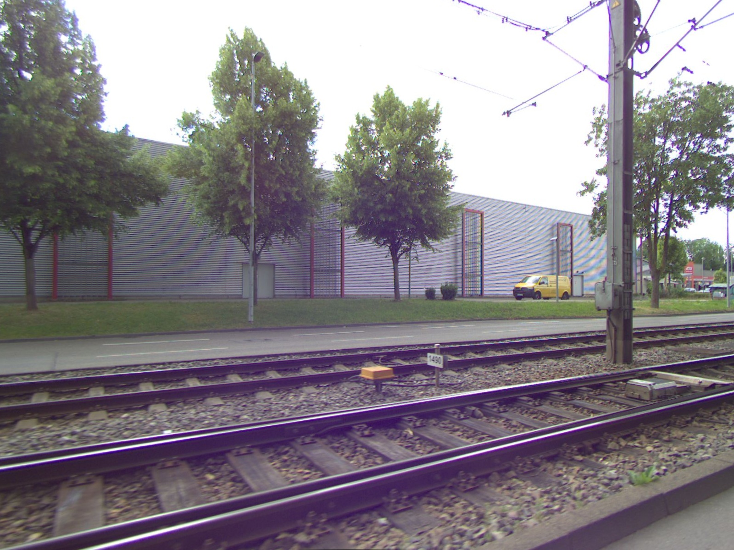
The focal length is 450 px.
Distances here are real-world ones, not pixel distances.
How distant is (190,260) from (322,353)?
21.6m

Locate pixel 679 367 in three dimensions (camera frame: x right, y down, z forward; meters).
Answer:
(5.41, 1.54, 7.97)

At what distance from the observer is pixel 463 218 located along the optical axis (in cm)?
4103

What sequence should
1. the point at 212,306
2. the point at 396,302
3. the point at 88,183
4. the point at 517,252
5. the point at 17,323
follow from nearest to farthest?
1. the point at 17,323
2. the point at 88,183
3. the point at 212,306
4. the point at 396,302
5. the point at 517,252

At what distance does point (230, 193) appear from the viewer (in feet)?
62.6

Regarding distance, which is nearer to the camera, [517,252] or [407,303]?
[407,303]

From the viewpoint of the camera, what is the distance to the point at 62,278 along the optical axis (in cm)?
2355

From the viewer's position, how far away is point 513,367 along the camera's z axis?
25.4 ft

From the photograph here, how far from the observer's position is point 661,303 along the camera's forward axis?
31.6m

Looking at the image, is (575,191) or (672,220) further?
(575,191)

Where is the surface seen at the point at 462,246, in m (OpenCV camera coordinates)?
(8.46, -2.43, 40.31)

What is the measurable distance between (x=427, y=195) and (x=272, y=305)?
11.2 metres

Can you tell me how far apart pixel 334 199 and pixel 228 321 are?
43.8ft

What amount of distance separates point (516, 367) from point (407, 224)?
21.1 metres

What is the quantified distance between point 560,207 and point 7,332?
49.1 m

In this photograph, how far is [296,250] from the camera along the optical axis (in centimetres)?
3147

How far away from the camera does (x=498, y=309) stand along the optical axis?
26.2m

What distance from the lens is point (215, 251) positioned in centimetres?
2826

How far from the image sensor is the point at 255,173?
70.3 ft

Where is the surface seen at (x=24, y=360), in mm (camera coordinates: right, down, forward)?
(-6682, 1591, 8619)

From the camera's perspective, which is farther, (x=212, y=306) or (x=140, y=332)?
(x=212, y=306)

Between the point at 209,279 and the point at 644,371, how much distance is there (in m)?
25.3

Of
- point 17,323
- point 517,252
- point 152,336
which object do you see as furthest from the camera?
point 517,252
